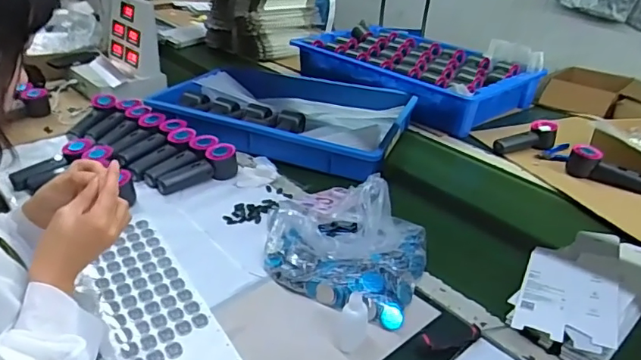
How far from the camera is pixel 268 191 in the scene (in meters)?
0.973

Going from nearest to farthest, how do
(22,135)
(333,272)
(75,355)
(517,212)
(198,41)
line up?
1. (75,355)
2. (333,272)
3. (517,212)
4. (22,135)
5. (198,41)

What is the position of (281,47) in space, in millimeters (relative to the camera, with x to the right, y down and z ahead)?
(-134, -455, 1742)

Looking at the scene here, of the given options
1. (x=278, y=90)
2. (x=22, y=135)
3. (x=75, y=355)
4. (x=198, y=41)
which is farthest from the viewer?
(x=198, y=41)

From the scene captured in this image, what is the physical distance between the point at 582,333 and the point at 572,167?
0.558 metres

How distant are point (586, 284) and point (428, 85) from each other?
681mm

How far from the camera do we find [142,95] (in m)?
1.243

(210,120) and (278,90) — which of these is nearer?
(210,120)

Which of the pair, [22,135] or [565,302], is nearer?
[565,302]

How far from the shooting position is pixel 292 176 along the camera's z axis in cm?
104.1

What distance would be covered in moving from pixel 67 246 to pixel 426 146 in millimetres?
870

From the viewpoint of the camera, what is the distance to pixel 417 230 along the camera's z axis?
80.8 cm

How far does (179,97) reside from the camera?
1260 millimetres

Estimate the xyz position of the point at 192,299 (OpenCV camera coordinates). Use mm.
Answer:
(-181, 169, 719)

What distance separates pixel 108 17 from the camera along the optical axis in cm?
145.4

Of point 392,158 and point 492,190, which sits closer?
point 492,190

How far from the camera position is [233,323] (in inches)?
26.77

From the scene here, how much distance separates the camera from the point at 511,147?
3.845 ft

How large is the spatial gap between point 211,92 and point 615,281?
3.197ft

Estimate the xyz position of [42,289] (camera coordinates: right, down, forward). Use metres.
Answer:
(-0.284, 0.112, 0.519)

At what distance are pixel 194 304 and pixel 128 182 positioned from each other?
11.91 inches

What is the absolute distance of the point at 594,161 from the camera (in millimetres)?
1061

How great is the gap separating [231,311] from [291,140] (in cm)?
46.4
